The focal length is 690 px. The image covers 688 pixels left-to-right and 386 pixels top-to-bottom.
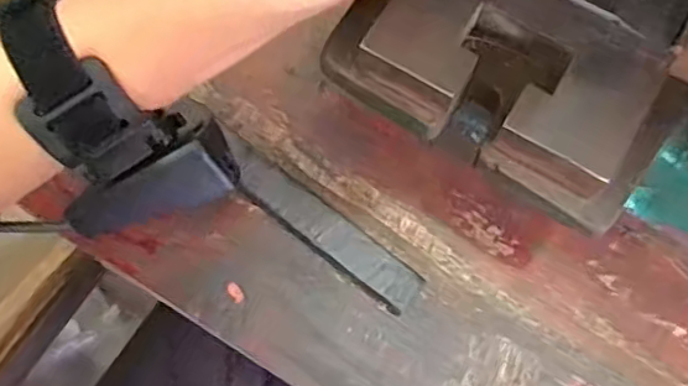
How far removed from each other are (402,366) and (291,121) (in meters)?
0.135

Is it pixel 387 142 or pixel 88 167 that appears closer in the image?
pixel 88 167

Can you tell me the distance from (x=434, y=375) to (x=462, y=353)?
0.65 inches

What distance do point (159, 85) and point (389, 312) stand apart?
0.150 metres

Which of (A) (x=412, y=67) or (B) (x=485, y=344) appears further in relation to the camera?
(B) (x=485, y=344)

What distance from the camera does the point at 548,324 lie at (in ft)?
1.059

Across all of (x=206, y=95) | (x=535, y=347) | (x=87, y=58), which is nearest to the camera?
(x=87, y=58)

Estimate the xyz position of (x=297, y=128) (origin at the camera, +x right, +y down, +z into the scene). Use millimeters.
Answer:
(-24, -33, 355)

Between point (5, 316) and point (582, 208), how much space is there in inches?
17.76

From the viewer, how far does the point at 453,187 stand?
344 mm

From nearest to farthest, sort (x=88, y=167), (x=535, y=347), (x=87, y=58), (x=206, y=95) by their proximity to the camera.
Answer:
1. (x=87, y=58)
2. (x=88, y=167)
3. (x=535, y=347)
4. (x=206, y=95)

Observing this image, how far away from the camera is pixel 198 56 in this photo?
248 millimetres

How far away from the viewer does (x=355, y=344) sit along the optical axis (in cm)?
32.2

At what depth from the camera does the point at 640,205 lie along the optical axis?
1.063ft

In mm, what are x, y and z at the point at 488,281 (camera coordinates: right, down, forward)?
(69, 42, 331)

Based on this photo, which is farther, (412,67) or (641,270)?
(641,270)

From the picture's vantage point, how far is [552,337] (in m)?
0.321

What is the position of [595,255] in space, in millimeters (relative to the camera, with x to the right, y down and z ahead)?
(121, 30, 333)

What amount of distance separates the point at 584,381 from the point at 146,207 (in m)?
0.211

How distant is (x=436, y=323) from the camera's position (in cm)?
32.5

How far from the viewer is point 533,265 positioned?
0.333m

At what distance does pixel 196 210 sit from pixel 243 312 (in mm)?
54

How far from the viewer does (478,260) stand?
33.6 centimetres
